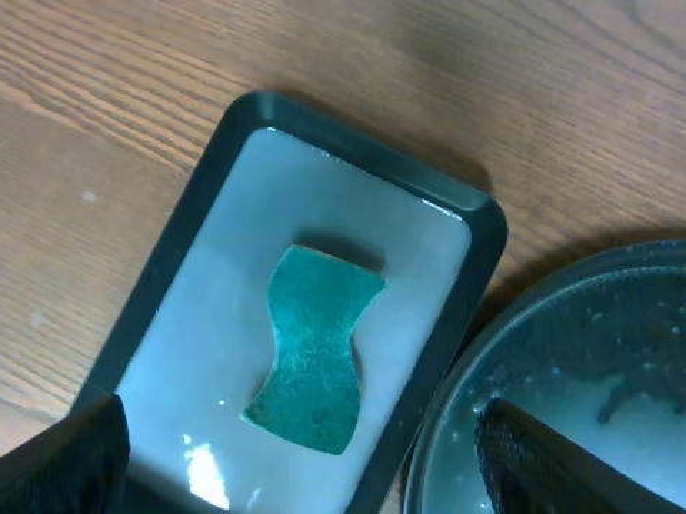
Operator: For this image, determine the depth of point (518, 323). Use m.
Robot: 0.31 m
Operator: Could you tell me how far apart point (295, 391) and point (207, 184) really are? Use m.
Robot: 0.14 m
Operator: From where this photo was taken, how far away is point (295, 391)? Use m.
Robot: 0.27 m
